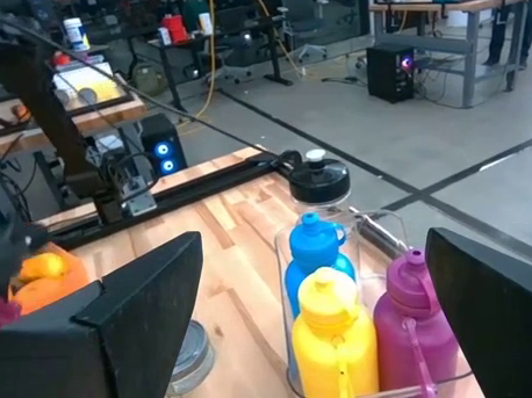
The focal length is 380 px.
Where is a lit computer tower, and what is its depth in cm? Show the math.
Location: (394, 67)
Endpoints: (390, 45), (390, 101)
Size in the image = 101 - 45 = 56 px
Actual size ≈ 49.3 cm
Distance from the camera = focal length · actual size / size in the image = 380 · 49.3 / 56 = 334.5 cm
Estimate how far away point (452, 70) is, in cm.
307.5
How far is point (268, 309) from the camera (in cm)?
53.4
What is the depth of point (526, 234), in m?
1.88
